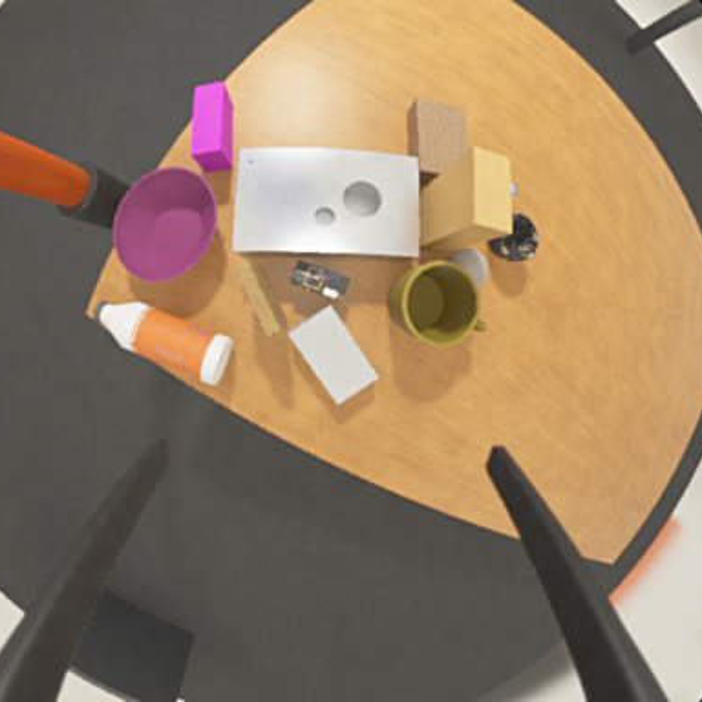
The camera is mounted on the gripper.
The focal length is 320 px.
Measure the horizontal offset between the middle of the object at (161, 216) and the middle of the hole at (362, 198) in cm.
Approximately 23.4 centimeters.
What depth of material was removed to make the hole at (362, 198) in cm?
Approximately 4.0 centimeters.
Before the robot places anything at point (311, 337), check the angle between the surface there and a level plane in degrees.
Approximately 0°.
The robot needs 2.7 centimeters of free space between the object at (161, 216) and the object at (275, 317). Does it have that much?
Yes.
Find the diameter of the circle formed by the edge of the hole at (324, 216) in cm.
Approximately 2.3 centimeters.
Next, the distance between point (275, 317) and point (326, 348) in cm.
Approximately 8.8 centimeters.
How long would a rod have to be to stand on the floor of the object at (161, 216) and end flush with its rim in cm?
Approximately 4.8 centimeters.
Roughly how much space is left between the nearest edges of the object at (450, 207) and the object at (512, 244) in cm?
Approximately 6.2 centimeters.
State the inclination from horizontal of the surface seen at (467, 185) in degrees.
Approximately 88°.
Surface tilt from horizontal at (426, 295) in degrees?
Approximately 0°.
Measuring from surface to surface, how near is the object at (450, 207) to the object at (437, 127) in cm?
Approximately 1.7 centimeters.
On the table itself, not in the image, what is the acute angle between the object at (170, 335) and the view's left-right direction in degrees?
Approximately 22°.
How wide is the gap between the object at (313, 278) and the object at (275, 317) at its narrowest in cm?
Approximately 2.4 centimeters.
